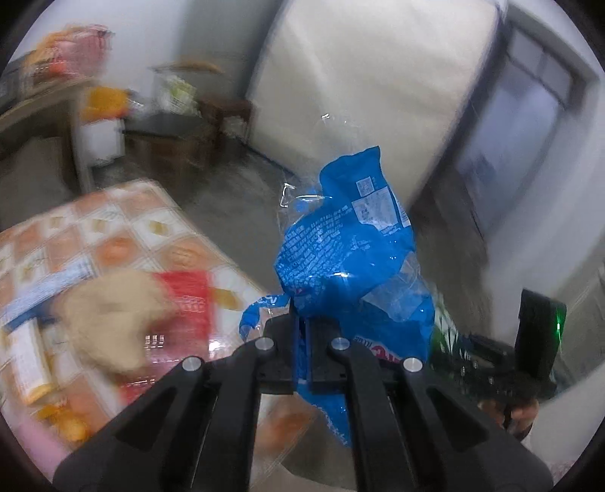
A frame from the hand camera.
the pale mattress at x=359, y=87 farther than the crumpled brown paper at x=113, y=314 by - 97 centimetres.
closest between the tiled table at x=124, y=242 and the wooden chair at x=211, y=114 - The tiled table.
depth of the red wrapper at x=189, y=299 - 27 centimetres.
the crumpled blue plastic snack bag at x=347, y=246 or pixel x=245, y=61 in front - The crumpled blue plastic snack bag at x=347, y=246.
estimated depth of pixel x=332, y=95 - 124 centimetres.
